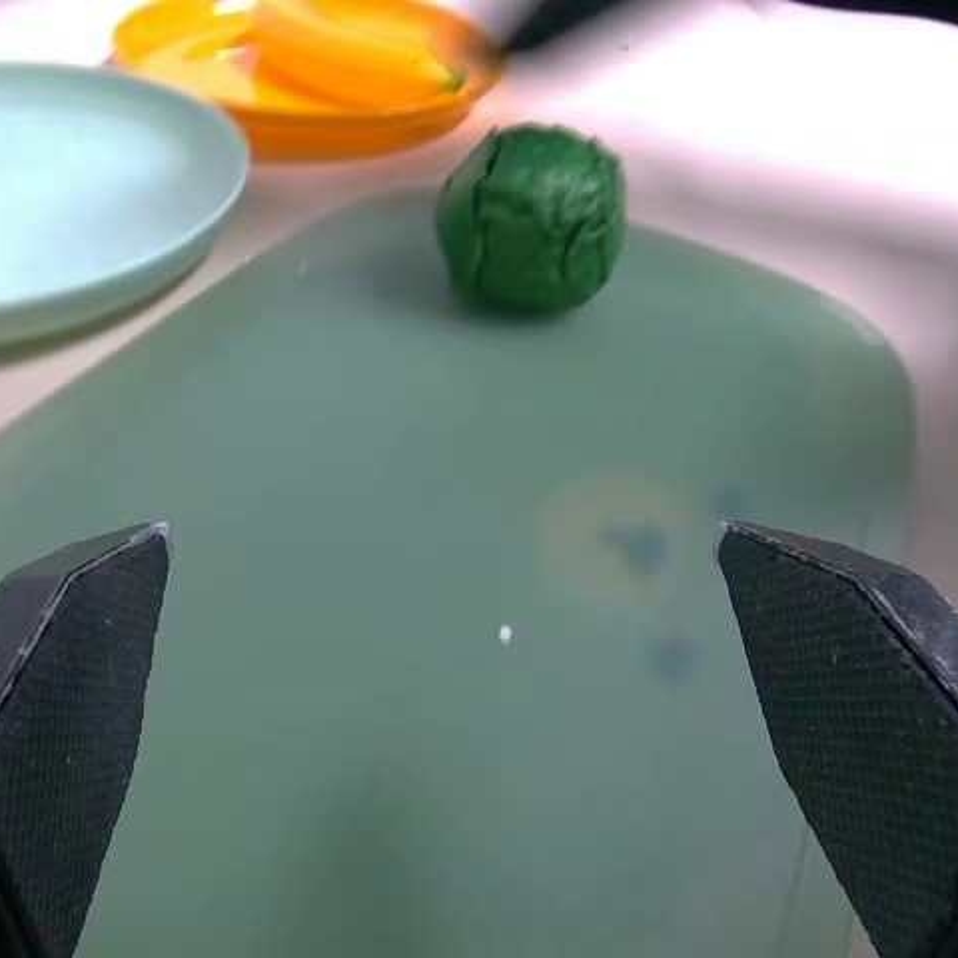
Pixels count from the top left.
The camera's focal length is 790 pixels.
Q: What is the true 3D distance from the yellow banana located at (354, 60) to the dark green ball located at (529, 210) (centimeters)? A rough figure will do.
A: 22 centimetres.
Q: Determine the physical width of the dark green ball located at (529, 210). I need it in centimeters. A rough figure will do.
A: 6 centimetres.
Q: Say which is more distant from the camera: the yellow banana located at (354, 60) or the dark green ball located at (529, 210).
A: The yellow banana.
